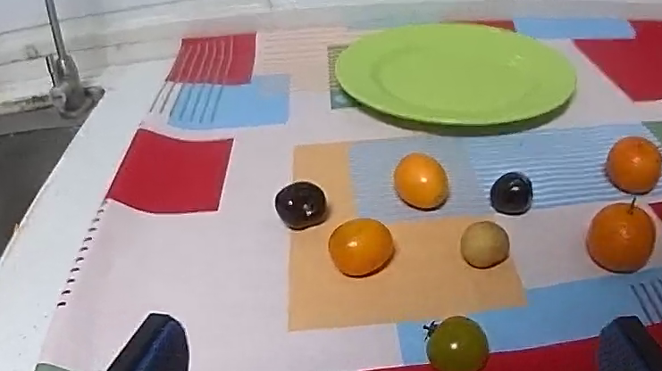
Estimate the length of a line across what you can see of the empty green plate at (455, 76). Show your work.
Real size: about 22.3 cm
Opposite edges: (333, 76), (576, 76)
Size in pixels = 576 - 333 = 243 px
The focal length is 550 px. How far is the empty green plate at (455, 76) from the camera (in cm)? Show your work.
Distance = focal length * real size / size in pixels = 550 * 22.3 / 243 = 50.5 cm
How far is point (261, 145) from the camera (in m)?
0.42
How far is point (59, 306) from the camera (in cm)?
26.2
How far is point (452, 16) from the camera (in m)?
0.61
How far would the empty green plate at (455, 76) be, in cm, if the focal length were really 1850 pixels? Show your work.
Distance = focal length * real size / size in pixels = 1850 * 22.3 / 243 = 169.8 cm
